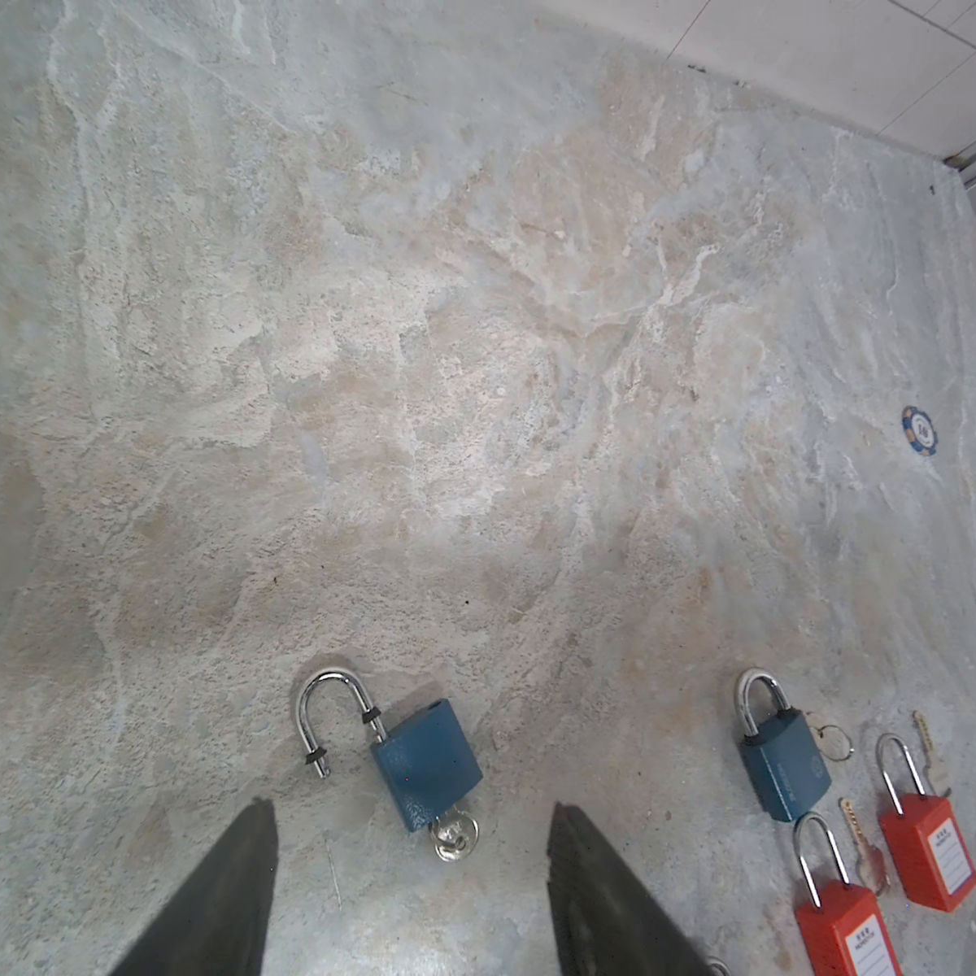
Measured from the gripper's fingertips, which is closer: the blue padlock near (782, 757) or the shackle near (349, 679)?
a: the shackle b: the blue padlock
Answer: a: the shackle
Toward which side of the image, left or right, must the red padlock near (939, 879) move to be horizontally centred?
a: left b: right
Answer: a: left
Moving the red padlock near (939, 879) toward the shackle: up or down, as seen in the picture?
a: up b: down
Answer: a: up
